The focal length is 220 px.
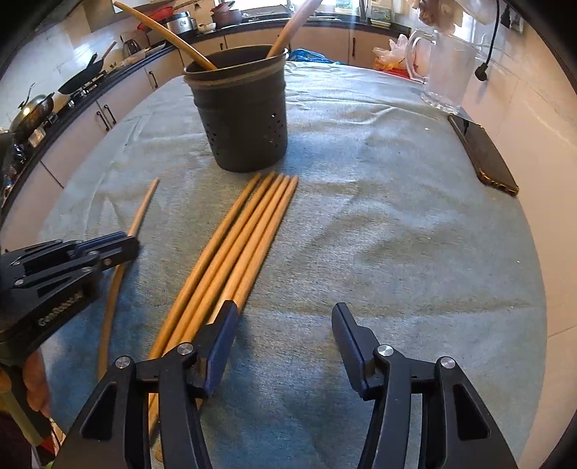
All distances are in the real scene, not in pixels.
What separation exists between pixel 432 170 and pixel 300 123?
0.15m

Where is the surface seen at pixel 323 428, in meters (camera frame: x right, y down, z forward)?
(0.023, 0.103, 0.095)

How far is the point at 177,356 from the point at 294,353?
0.234ft

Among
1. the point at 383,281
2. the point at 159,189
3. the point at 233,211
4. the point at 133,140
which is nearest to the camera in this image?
the point at 383,281

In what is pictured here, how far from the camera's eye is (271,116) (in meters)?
0.15

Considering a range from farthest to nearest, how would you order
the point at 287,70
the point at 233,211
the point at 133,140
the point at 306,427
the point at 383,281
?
the point at 287,70 > the point at 133,140 > the point at 233,211 > the point at 383,281 > the point at 306,427

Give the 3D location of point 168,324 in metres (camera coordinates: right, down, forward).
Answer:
(-0.075, 0.049, 0.124)

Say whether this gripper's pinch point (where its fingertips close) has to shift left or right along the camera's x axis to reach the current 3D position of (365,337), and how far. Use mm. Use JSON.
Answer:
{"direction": "right", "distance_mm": 33}

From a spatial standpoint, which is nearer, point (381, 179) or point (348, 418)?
point (348, 418)

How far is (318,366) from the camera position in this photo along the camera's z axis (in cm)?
11.4

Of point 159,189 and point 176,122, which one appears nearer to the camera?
point 159,189

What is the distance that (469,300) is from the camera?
0.394 feet

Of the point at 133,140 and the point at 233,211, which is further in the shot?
the point at 133,140

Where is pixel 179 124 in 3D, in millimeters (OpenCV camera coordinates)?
(-150, -179, 254)

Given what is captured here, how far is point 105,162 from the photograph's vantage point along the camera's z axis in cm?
24.0

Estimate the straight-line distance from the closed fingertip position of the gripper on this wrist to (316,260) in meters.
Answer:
0.04

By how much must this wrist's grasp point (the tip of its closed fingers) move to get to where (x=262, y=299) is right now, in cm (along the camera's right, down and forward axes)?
(-1.5, -0.5, 0.7)

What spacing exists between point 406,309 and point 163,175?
25.0 centimetres

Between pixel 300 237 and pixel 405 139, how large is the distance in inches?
7.16

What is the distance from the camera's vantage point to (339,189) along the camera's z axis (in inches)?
6.80

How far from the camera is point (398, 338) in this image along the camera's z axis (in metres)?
0.12

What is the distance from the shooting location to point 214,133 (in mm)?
155

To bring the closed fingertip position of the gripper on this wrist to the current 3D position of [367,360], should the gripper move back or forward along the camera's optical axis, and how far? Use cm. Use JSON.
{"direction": "back", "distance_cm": 5.8}

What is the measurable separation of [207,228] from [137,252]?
0.07m

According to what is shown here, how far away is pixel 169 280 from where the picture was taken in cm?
14.5

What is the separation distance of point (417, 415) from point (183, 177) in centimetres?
27.4

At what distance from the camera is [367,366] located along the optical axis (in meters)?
0.07
